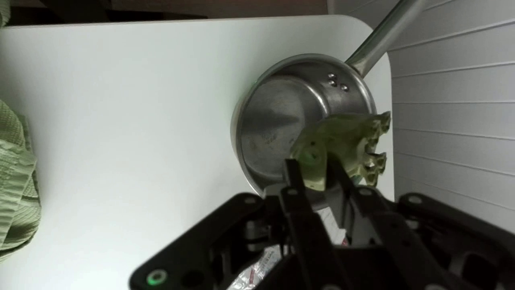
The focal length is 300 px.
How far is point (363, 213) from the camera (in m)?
0.11
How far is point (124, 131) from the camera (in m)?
0.30
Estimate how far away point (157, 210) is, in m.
0.32
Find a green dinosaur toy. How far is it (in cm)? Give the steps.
Pixel: (344, 135)
Edges: (290, 155), (374, 149)
Span in the image = sqrt((374 - 290)^2 + (155 - 149)^2) = 84 px
True span: about 5.2 cm
Depth = focal length * true span / span in the image = 300 * 5.2 / 84 = 18.6 cm
